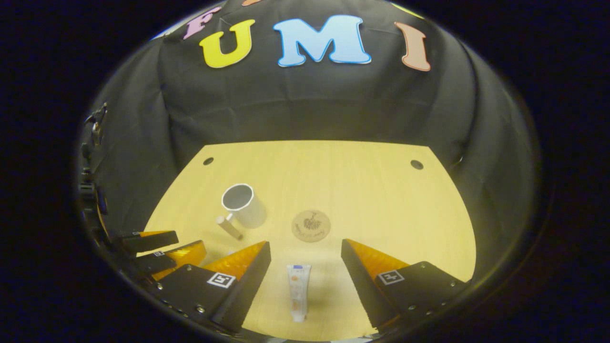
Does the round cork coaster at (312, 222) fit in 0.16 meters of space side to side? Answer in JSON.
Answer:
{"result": true}
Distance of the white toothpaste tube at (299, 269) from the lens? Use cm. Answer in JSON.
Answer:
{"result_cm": 25.6}
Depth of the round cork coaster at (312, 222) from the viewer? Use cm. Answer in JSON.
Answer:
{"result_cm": 33.2}
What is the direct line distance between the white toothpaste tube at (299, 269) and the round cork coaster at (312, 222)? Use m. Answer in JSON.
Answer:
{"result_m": 0.121}
